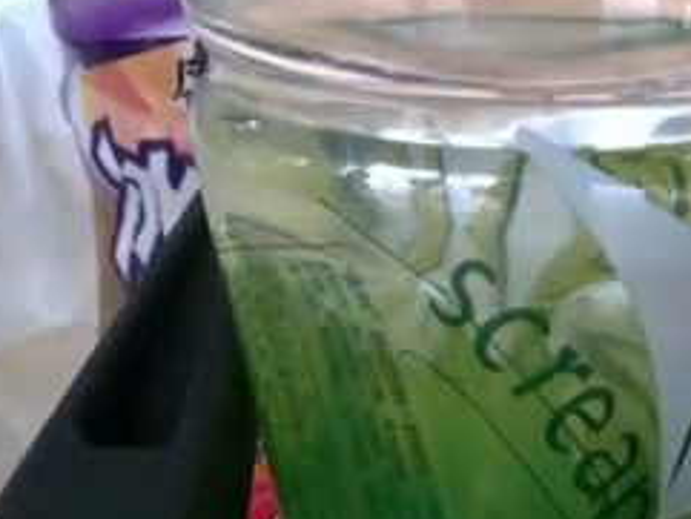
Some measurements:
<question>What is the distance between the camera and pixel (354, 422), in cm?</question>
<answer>About 9 centimetres.</answer>
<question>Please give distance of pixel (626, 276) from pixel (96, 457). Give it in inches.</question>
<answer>roughly 2 inches</answer>
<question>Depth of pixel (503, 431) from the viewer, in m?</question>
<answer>0.08 metres from the camera.</answer>
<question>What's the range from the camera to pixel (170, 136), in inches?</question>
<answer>I'd estimate 6 inches.</answer>
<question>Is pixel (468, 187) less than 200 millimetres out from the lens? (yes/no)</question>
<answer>yes</answer>
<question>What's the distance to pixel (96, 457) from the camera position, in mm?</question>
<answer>The camera is 83 millimetres from pixel (96, 457).</answer>
